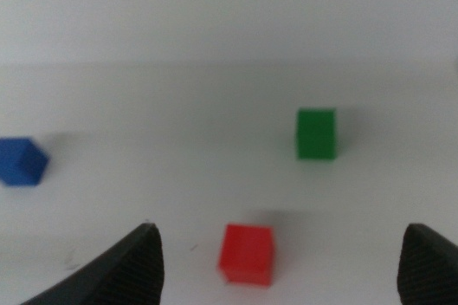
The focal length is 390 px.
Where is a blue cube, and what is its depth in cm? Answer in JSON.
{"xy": [16, 162], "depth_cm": 51.4}
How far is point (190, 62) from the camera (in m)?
0.695
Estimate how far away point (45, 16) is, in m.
0.643
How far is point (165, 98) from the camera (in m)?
0.637
